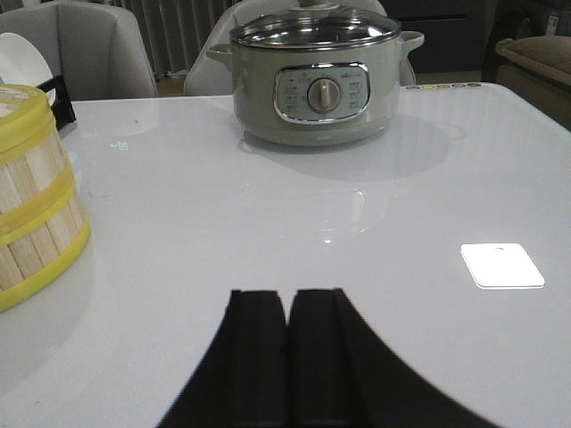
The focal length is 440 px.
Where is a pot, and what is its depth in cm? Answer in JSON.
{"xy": [314, 66], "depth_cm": 53.6}
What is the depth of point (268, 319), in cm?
10.0
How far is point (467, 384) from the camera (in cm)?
28.5
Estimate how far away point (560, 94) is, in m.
1.296
